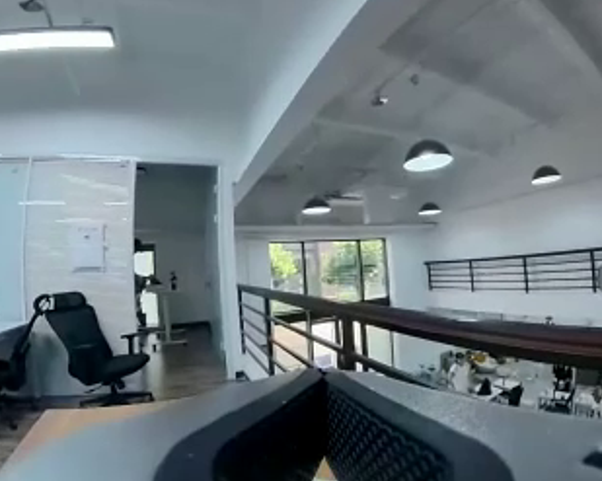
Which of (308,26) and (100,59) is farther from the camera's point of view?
(100,59)

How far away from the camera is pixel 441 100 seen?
3.789 metres

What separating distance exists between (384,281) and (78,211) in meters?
6.980

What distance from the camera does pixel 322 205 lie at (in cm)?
508.0

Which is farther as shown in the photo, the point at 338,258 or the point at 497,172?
the point at 338,258

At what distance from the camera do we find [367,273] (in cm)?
757.0

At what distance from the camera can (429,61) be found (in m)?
3.034

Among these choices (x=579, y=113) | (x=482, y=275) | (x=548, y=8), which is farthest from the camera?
(x=482, y=275)

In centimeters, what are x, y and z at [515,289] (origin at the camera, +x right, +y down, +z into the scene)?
(459.3, 109.8, 538.9)

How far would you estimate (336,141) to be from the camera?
5.054 m

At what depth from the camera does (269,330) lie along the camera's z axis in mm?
2439

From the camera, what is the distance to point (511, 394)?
180.57 inches

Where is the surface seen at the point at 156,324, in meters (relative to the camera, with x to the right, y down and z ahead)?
(-2.761, 1.608, 5.290)

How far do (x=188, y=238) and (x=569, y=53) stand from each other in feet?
22.227

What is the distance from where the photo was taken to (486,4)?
209.7 cm

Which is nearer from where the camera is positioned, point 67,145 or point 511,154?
point 67,145

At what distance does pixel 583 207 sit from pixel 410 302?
15.459ft

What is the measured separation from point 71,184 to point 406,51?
3851 mm

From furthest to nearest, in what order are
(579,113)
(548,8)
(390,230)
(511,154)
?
(390,230)
(511,154)
(579,113)
(548,8)

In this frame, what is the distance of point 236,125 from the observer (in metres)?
3.153

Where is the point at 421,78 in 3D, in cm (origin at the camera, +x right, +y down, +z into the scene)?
(156.8, -213.4, 336.1)

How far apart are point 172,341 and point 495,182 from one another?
22.769ft

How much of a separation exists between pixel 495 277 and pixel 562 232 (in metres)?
1.797
